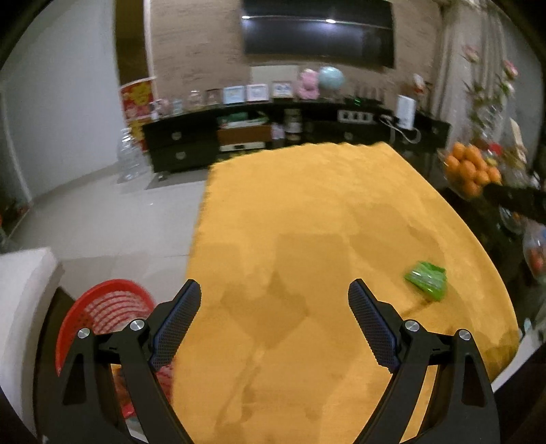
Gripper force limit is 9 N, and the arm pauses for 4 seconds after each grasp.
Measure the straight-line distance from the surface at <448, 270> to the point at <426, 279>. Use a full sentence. A string stretched from the surface at <448, 270> to the point at <426, 279> would measure 0.079 metres.
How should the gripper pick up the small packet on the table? Close the jaws gently on the packet's sides so that it isn't crushed or torn.
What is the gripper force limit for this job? The gripper force limit is 9 N.
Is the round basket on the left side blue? No, the round basket on the left is red.
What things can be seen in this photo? There is a yellow-orange table surface with a small green packet, a red basket, a dark cabinet, a wall-mounted screen, some round orange items, and black gripper fingers.
